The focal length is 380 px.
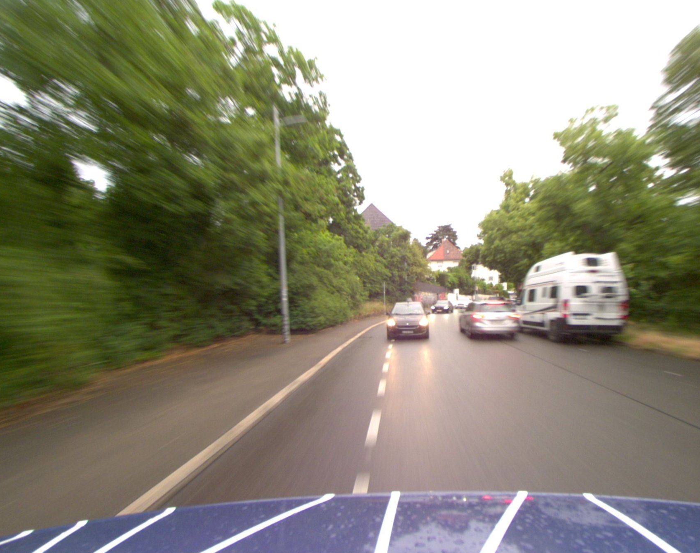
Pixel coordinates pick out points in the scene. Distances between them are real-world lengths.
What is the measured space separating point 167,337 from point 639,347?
45.3 ft

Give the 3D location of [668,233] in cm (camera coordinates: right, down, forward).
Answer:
(1326, -182, 1422)

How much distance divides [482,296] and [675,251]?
214 feet

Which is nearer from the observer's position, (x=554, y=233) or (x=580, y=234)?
(x=580, y=234)

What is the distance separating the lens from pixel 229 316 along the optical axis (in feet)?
50.6

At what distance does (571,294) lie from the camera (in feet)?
37.3

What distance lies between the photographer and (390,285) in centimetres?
3890

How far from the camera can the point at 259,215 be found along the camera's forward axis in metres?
10.3

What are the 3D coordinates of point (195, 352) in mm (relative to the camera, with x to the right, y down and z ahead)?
(-4720, 2441, 12317)

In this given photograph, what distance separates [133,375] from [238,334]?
6.50 meters

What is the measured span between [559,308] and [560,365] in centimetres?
414

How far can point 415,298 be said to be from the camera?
157 ft

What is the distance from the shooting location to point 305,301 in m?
17.1

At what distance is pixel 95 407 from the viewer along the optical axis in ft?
21.1

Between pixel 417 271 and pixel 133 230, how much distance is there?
39282 millimetres

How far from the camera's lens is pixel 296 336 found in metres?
16.6

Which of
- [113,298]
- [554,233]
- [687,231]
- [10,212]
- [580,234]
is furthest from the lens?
[554,233]

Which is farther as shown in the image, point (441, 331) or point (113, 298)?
point (441, 331)

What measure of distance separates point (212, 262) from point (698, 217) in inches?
683

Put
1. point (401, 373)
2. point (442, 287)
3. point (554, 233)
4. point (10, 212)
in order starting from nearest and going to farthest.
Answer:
point (10, 212) → point (401, 373) → point (554, 233) → point (442, 287)

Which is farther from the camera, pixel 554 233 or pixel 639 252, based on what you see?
pixel 554 233

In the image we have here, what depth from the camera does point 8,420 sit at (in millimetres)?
5936

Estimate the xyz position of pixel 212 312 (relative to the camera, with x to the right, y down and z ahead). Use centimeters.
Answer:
(-466, 129, 1376)
